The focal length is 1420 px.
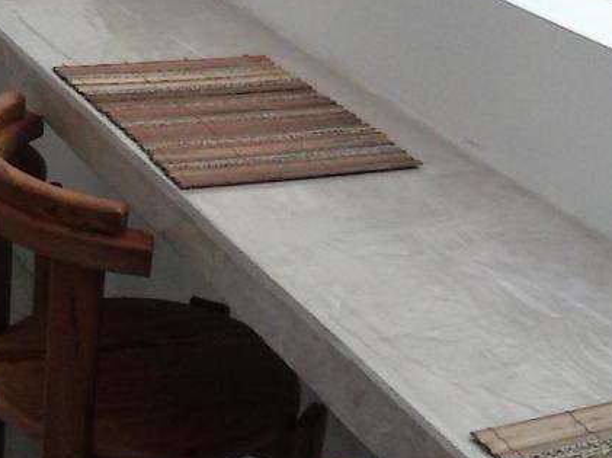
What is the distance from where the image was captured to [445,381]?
116 centimetres

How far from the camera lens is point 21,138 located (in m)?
1.65

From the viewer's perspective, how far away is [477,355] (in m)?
1.21

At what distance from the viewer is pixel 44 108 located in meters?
1.80

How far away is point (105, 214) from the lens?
1411 mm

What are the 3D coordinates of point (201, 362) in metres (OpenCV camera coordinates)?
(-0.13, 0.17, 1.77)

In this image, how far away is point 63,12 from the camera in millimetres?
2101

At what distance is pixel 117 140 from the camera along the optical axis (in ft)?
5.27

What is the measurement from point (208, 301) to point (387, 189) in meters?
0.55

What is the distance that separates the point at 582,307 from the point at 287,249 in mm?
277

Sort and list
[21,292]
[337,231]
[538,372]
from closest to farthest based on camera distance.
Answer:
[538,372], [337,231], [21,292]

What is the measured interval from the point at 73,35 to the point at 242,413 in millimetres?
629

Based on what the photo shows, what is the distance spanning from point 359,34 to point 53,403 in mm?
654

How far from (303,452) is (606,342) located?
22.9 inches

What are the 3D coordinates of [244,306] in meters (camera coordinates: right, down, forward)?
(-0.06, 0.07, 1.34)

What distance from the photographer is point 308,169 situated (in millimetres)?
1552

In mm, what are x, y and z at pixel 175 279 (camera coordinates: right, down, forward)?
(-221, 86, 2404)

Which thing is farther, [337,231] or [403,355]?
[337,231]

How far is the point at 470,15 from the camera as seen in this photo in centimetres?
162

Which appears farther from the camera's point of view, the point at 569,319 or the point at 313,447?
the point at 313,447

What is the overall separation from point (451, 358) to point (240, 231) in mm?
286

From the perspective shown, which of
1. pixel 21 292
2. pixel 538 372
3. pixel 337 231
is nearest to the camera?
pixel 538 372
